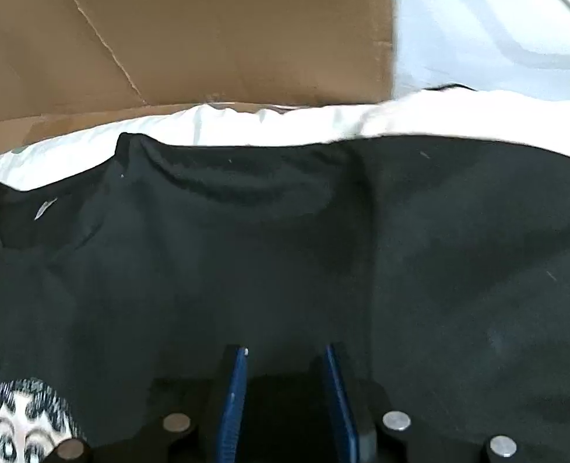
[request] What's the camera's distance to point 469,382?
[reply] Approx. 11.8 cm
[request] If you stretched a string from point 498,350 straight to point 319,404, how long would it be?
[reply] Approx. 7.7 cm
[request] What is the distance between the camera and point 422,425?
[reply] Approx. 7.1 cm
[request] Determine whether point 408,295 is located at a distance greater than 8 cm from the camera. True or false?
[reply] True
